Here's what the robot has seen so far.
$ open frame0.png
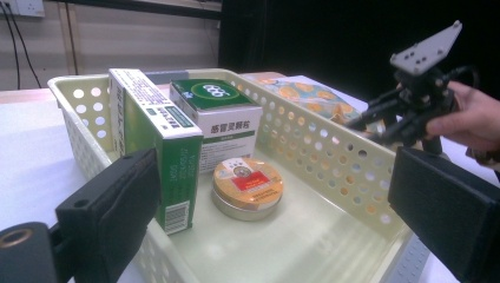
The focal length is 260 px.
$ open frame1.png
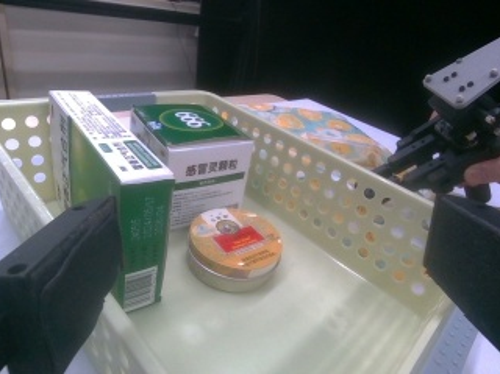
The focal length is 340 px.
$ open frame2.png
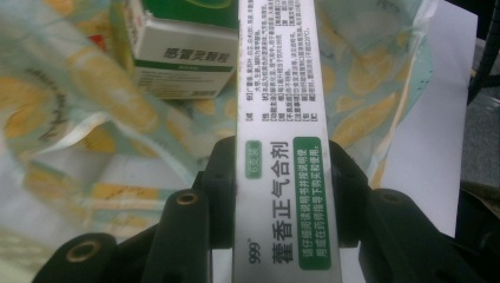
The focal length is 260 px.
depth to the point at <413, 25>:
165 mm
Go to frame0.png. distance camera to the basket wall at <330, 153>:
273 mm
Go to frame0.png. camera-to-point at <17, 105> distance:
332 mm
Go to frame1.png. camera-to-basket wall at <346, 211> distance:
275 mm
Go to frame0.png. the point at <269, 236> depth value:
228 mm
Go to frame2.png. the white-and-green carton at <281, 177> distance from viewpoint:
67 mm
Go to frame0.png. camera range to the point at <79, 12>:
1227 mm
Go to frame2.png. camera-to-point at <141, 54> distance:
158 mm
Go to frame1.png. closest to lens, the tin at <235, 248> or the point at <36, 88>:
the tin at <235, 248>
